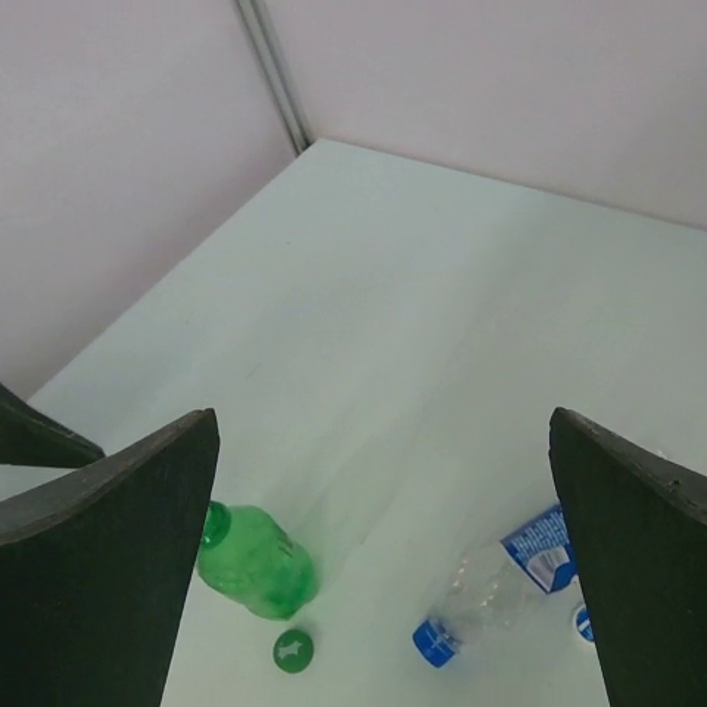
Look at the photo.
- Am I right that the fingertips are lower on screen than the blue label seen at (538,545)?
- No.
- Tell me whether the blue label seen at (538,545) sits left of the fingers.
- No
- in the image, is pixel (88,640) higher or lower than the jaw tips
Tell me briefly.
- Pixel (88,640) is lower in the image.
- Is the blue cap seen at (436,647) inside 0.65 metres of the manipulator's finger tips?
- Yes
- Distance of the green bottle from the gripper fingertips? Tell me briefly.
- Something like 0.281 metres.
